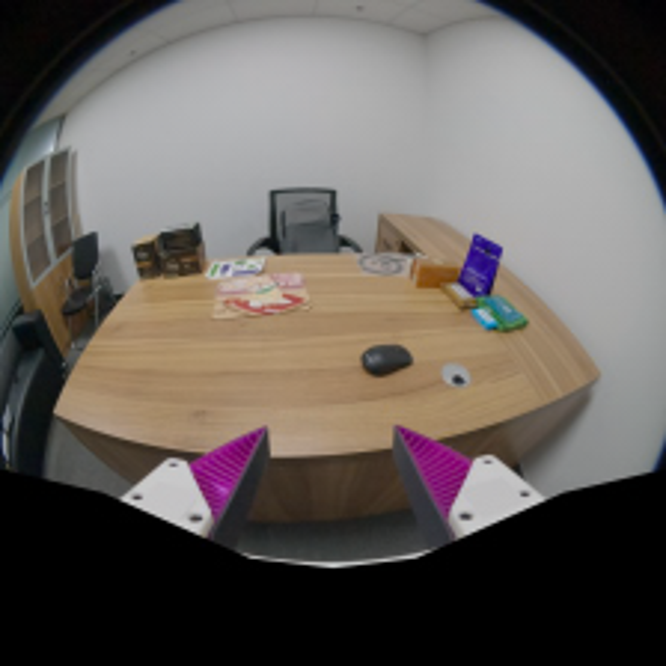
Prompt: is the spot at pixel (355, 283) nearer to camera compared to the spot at pixel (319, 138)
Response: Yes

Prompt: Tell me which of the spot at pixel (156, 450) and the spot at pixel (277, 483) sits nearer to the lens.
Response: spot at pixel (156, 450)

Prompt: What's the distance between the spot at pixel (399, 393) and the spot at pixel (179, 486), in millimetres? Leave out the unit.
Response: 429

Prompt: From where this photo was taken, how far away is the spot at pixel (176, 370), in millimetres? Leave out the unit.
Response: 463

Prompt: Need depth of the spot at pixel (179, 486) from the camera. Give it in millimetres. Leave out the unit.
Response: 75

Prompt: Determine whether the spot at pixel (399, 393) is positioned at a distance of less than 210 mm from the camera.
Response: No

Prompt: In three-dimensional space, how far apart are the spot at pixel (277, 483) and the spot at pixel (156, 450), in millimetres? Leave out the unit.
Response: 244

